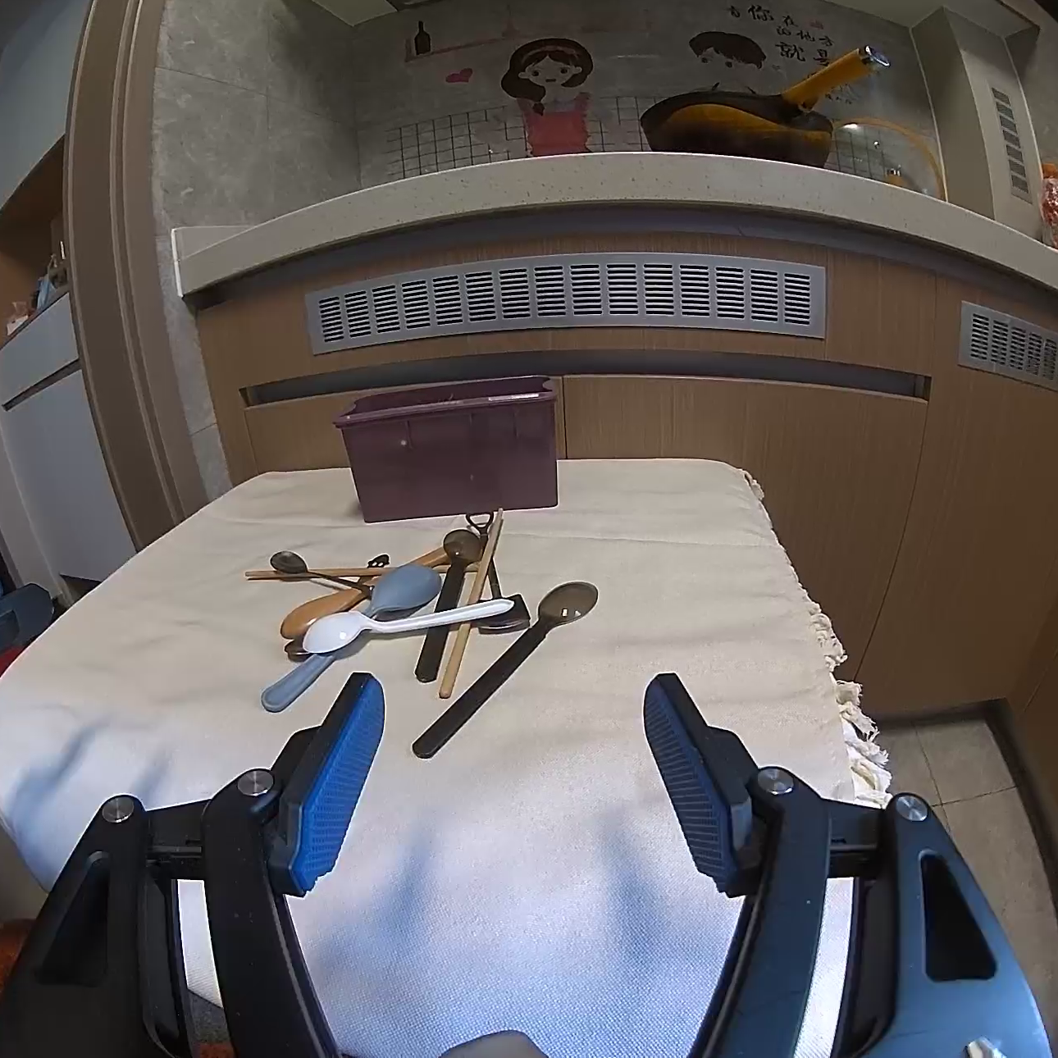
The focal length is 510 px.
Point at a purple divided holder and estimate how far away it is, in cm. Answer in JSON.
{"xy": [471, 444], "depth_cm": 41.4}
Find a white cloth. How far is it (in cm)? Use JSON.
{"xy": [517, 878], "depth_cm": 16.3}
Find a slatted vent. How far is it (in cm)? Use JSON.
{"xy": [549, 289], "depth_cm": 47.1}
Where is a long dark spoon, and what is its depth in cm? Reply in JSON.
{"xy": [572, 600], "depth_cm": 31.9}
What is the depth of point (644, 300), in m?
0.46
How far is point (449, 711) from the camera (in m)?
0.24
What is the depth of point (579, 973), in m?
0.12
